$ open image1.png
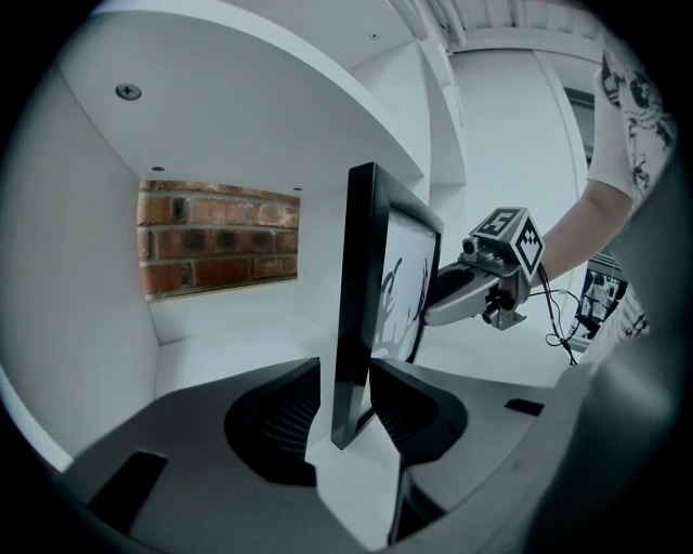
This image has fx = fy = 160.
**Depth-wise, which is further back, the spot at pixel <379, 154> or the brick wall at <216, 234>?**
That would be the brick wall at <216, 234>.

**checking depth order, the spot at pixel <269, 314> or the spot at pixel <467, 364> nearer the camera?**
The spot at pixel <467, 364> is nearer.

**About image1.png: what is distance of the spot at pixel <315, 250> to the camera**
Around 27.9cm.

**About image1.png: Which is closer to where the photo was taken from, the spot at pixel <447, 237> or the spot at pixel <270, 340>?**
The spot at pixel <270, 340> is closest.

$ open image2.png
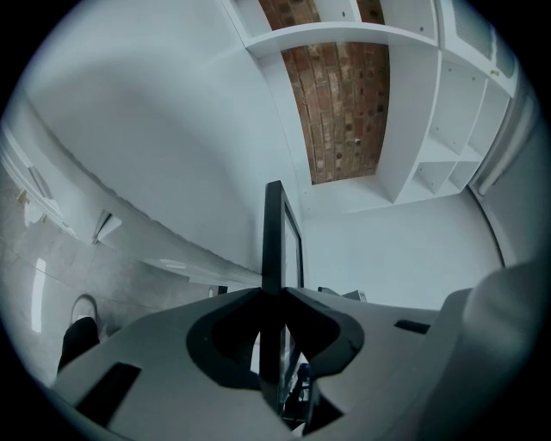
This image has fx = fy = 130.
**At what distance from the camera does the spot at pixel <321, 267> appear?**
Roughly 67.1cm from the viewpoint.

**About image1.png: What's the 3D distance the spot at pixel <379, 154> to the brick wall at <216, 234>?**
It's about 30.1cm.

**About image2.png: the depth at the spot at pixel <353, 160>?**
Its depth is about 71.6cm.

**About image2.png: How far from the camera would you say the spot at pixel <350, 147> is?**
Depth: 64.1cm.

